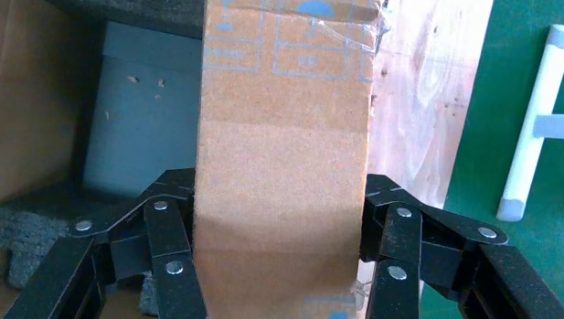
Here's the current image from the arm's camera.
* **measured depth of the spot at pixel column 336, row 5:** 11.5cm
* **camera-to-spot at pixel column 26, row 34 distance:** 37.4cm
* **the spot at pixel column 101, row 71 vs the spot at pixel column 470, row 136 closest:** the spot at pixel column 101, row 71
* **sensor-to-spot at pixel column 308, row 260 distance:** 12.4cm
* **the spot at pixel column 432, row 93 range from camera:** 98.0cm
